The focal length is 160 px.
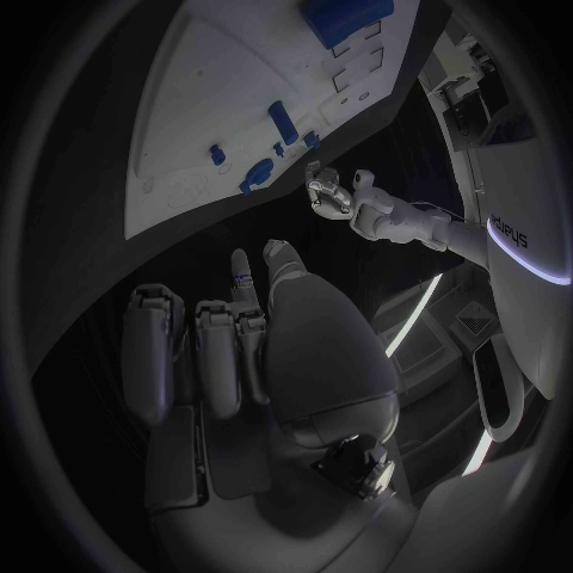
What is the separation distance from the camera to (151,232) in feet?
0.663

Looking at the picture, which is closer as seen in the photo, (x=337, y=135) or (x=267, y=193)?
(x=337, y=135)

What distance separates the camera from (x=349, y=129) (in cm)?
34.6

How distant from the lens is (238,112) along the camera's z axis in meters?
0.107

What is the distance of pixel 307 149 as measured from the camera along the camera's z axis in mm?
351

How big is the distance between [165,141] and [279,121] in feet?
0.353

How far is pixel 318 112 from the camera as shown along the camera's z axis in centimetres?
19.8

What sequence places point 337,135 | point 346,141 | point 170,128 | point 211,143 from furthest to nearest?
point 346,141
point 337,135
point 211,143
point 170,128

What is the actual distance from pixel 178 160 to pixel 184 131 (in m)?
0.029

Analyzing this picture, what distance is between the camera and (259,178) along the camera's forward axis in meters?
0.284

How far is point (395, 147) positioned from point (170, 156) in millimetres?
1507

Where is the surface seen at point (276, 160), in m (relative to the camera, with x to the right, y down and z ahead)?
(-0.013, -0.212, 0.302)

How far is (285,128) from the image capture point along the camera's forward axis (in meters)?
0.131

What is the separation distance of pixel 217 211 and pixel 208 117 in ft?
0.934

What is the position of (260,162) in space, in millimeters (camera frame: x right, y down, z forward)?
(-40, -181, 262)

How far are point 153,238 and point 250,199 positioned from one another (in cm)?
29.9

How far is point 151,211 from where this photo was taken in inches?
6.15

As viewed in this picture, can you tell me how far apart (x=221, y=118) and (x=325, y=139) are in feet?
1.111

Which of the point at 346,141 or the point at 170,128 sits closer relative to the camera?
the point at 170,128

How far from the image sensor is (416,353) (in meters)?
1.548

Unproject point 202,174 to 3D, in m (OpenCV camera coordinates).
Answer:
(-0.109, -0.120, 0.181)

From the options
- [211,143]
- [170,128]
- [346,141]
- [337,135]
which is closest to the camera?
[170,128]

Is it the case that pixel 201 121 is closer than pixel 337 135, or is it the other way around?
pixel 201 121
